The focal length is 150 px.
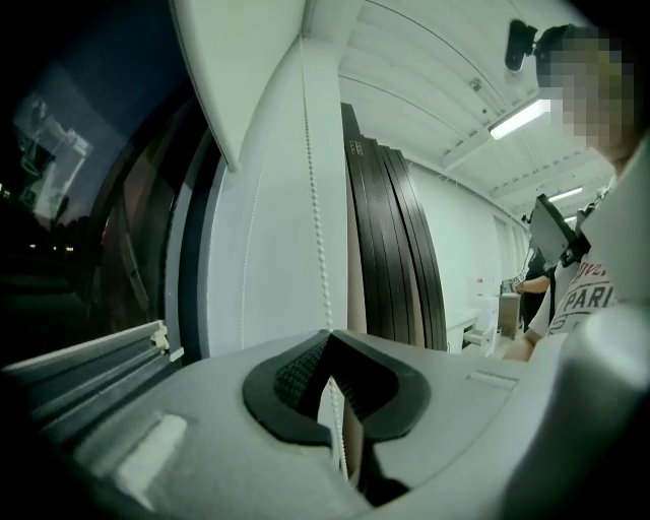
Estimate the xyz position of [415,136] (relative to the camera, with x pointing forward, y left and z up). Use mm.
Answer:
(1530, -1169, 1592)

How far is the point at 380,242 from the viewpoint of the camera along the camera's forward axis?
14.59 inches

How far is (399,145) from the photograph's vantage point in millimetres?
1702

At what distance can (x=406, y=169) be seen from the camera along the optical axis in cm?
58.7

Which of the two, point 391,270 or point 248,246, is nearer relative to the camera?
point 248,246

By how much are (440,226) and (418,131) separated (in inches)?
50.83

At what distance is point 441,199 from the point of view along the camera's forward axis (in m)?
1.888

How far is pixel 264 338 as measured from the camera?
23.0 cm

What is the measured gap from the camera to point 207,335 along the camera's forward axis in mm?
202

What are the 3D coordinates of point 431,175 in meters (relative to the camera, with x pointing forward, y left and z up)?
(1.930, -1.610, 1.276)

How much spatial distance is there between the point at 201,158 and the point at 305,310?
31.9cm

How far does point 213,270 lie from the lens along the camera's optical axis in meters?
0.224

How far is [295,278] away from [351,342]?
0.187 meters

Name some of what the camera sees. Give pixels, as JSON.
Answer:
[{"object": "white panelled ceiling", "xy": [427, 61]}]

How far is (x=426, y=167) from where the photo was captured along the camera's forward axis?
1.857m

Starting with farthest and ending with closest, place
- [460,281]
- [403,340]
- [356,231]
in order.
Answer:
[460,281] > [403,340] > [356,231]

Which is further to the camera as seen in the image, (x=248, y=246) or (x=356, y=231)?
(x=356, y=231)

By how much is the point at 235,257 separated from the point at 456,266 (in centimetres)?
246.5
